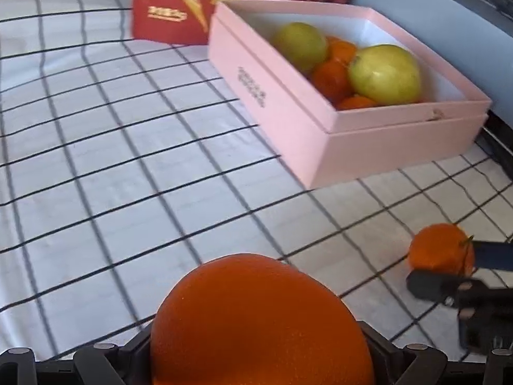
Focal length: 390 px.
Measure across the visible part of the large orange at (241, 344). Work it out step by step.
Real span ~ 6.4 cm
Edge pixels: (150, 344), (368, 346)
Span in the image = sqrt((368 - 150)**2 + (346 - 344)**2) = 218 px
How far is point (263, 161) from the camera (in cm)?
28.7
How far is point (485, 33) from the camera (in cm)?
31.1
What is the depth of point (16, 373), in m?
0.08
